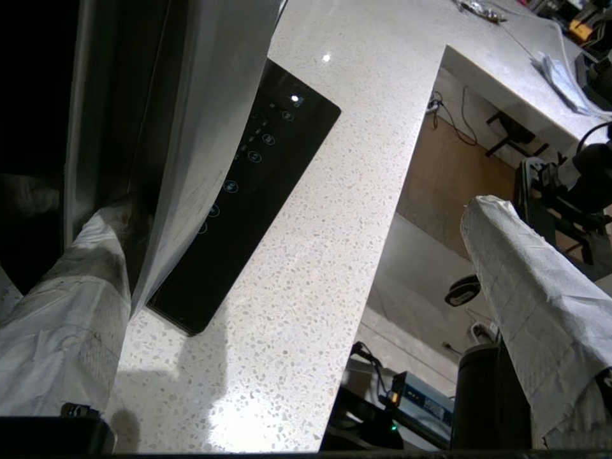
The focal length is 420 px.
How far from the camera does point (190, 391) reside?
0.239 metres

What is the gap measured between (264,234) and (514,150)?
94.52 inches

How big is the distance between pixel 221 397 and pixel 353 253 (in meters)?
0.171

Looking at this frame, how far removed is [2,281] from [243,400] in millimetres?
158

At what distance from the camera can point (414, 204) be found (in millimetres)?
1823

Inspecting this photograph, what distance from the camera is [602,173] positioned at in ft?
1.947

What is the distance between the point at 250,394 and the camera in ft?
0.839

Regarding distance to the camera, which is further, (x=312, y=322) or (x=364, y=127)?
(x=364, y=127)

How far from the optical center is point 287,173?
0.375 meters

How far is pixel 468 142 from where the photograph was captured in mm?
2345

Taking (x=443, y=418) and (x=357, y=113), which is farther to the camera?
(x=443, y=418)

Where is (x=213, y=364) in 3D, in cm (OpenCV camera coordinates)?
(-5.8, 8.5, 25.5)

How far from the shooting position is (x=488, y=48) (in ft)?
2.621

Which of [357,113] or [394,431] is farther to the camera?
[394,431]

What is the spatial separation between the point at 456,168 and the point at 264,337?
204.7cm

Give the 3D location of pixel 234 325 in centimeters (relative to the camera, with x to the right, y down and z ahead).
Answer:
(-4.9, 6.5, 27.6)

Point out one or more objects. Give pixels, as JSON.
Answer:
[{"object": "silver panel", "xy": [206, 127]}]

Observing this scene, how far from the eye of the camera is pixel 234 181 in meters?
0.338
